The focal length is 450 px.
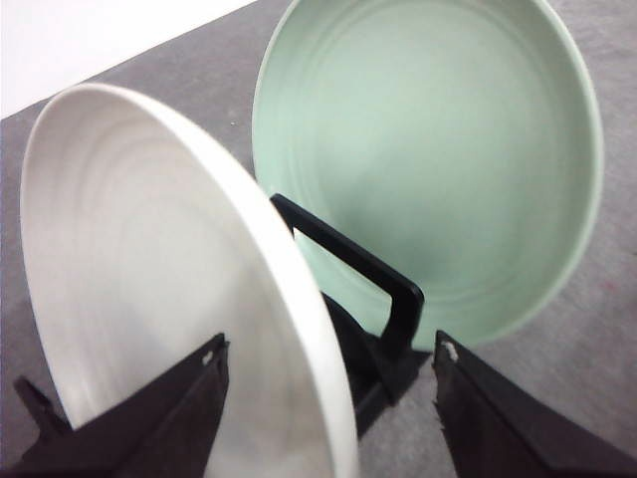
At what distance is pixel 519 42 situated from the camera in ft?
0.645

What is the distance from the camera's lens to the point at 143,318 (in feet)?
0.685

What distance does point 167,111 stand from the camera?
118 mm

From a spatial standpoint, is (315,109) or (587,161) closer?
(587,161)

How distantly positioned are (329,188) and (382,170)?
0.042 m

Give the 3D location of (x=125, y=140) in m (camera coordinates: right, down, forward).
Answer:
(-0.075, -0.036, 0.166)

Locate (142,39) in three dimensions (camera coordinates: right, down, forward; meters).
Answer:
(-0.227, -0.240, 0.547)

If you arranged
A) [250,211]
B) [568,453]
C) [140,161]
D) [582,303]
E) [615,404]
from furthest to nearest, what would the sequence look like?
[582,303], [615,404], [140,161], [250,211], [568,453]

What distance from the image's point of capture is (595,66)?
470 millimetres

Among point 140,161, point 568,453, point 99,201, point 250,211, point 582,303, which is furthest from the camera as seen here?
point 582,303

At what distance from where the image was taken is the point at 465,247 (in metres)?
0.245

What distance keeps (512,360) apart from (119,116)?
0.801 ft

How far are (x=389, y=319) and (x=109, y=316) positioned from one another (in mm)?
141

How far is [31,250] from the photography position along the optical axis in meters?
0.230

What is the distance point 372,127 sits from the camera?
26.9 cm

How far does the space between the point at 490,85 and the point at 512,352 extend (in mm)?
158

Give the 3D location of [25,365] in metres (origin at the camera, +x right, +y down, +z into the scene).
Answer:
(-0.192, 0.080, 0.285)

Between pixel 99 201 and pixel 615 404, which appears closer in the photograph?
pixel 99 201

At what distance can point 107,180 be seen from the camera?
0.624 ft

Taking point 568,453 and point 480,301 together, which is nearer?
point 568,453

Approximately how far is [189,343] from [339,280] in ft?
0.369

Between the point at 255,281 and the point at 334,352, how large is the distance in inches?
2.16

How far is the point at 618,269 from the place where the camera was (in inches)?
12.16
